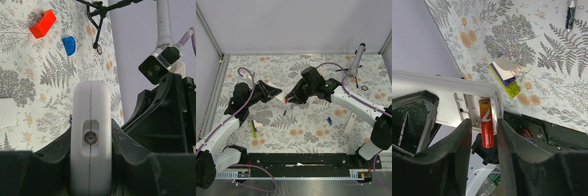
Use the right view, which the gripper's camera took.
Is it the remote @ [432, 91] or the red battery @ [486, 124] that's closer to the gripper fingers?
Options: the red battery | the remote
the red battery

